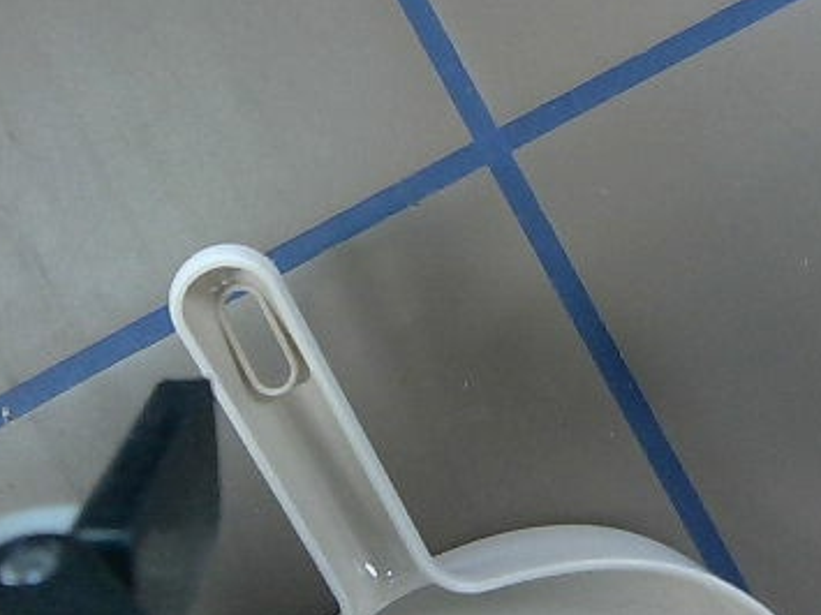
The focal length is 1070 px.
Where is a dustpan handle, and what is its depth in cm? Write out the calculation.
Pixel: (297, 424)
Edge pixels: (199, 252), (396, 597)
Span in pixels = sqrt((396 - 199)^2 + (597 - 252)^2) = 397 px
True span ≈ 13.8 cm
Distance = focal length * true span / span in pixels = 1070 * 13.8 / 397 = 37.2 cm
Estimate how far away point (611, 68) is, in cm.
38.8
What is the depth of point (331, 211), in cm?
37.8
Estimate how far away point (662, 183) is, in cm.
38.6
